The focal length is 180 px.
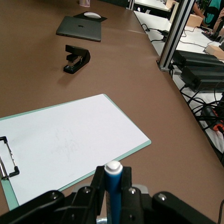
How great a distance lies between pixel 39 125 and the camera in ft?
1.391

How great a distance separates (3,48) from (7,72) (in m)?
0.173

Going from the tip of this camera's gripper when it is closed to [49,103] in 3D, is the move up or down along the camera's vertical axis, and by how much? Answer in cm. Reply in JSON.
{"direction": "up", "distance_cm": 8.2}

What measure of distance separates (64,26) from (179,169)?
88.7 cm

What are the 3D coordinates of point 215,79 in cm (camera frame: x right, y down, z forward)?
(42.1, -13.5, 70.4)

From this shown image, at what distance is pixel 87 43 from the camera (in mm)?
860

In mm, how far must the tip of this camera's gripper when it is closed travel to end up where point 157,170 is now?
250

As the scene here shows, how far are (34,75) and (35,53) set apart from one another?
15.7 centimetres

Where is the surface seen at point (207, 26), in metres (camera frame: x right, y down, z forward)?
(1.076, -0.963, 1.944)

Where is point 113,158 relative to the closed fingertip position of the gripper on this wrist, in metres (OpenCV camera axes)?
(0.000, 0.040, 0.223)

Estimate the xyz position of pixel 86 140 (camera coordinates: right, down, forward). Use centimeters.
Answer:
(-5.8, 6.5, 41.3)

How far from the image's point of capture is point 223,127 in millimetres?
530

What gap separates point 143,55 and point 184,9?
10.65 inches

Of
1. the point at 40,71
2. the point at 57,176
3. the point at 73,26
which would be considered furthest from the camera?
the point at 73,26

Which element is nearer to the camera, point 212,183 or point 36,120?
point 212,183

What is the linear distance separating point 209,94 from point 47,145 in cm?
63.3

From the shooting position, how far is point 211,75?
72.5 centimetres

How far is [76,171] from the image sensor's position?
35.2 centimetres

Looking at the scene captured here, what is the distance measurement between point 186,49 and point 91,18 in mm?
656

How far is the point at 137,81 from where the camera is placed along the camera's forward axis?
67.2 centimetres

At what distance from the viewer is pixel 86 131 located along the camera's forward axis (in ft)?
1.427

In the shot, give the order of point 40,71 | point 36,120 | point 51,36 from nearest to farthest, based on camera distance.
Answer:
point 36,120, point 40,71, point 51,36

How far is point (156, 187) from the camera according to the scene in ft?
1.159

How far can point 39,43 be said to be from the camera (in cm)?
76.1

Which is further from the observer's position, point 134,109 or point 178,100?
point 178,100

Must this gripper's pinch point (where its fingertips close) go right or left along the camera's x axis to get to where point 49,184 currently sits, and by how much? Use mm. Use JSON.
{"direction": "left", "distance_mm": 111}

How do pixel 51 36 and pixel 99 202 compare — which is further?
pixel 51 36
